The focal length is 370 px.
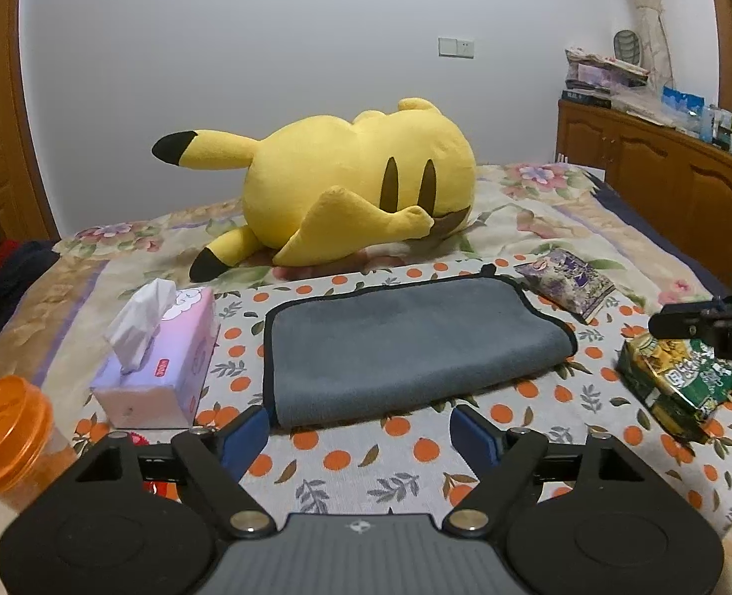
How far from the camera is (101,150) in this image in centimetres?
125.7

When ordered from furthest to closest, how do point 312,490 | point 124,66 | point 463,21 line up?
point 463,21, point 124,66, point 312,490

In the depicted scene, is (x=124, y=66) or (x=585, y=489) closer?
(x=585, y=489)

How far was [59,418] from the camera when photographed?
28.3 cm

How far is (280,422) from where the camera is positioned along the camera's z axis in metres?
0.278

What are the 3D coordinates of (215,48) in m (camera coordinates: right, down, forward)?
(-0.607, -1.038, 1.179)

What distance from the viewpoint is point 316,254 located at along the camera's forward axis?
51.7 cm

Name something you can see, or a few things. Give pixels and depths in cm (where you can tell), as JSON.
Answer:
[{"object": "orange-dotted cloth", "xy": [359, 458], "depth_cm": 26.4}, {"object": "purple snack packet", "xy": [564, 284], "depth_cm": 42.3}, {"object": "green packet", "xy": [677, 378], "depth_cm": 25.4}, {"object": "grey towel", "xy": [408, 343], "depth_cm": 35.7}, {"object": "orange-lidded jar", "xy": [7, 434]}, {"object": "large yellow plush toy", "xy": [353, 189]}]

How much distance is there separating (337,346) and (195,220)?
60.4 cm

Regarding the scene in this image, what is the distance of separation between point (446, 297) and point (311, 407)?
21.9 cm

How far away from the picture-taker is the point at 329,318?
1.331 ft

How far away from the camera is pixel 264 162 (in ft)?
1.675

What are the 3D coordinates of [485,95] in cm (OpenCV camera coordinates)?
(56.2, -96.3, 150.7)

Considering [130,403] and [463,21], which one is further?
[463,21]

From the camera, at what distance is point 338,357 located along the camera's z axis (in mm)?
342

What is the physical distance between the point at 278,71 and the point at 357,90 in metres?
0.344

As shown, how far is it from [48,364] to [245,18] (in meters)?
1.461

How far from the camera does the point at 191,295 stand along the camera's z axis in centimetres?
36.9
